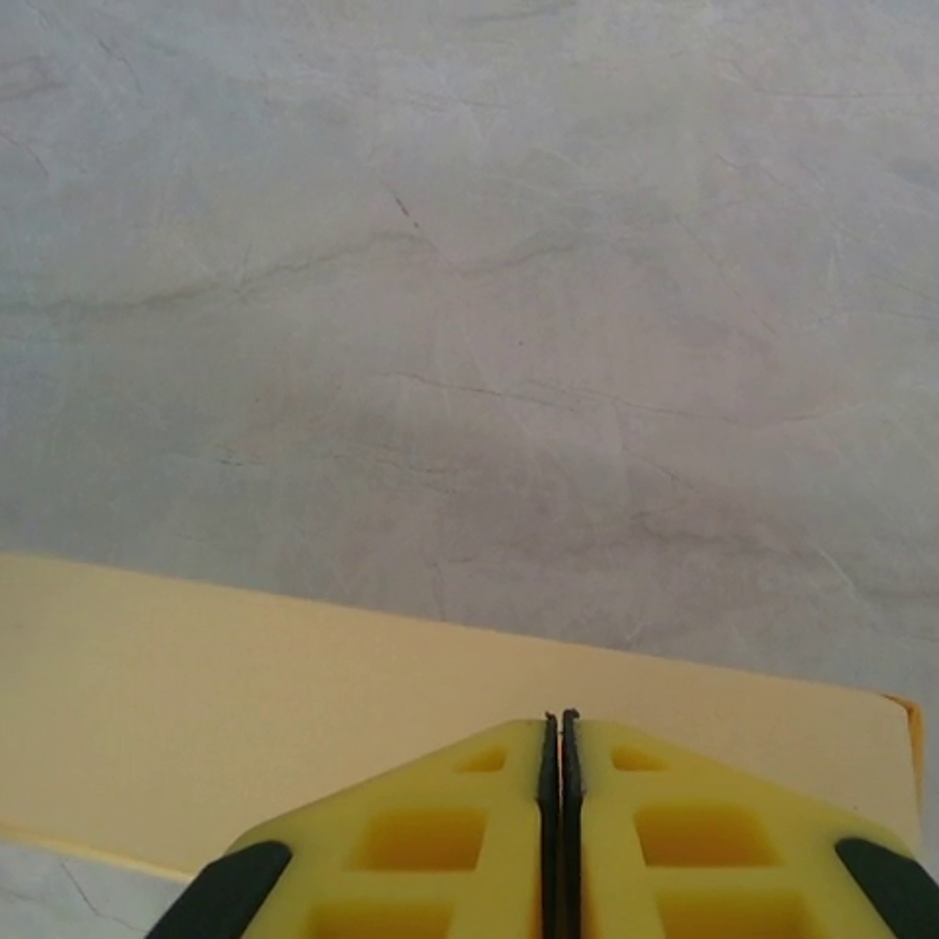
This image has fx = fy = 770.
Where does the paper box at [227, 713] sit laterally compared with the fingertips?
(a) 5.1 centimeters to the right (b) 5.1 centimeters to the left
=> (b)
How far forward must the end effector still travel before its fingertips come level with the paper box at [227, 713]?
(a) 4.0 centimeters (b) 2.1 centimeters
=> (b)
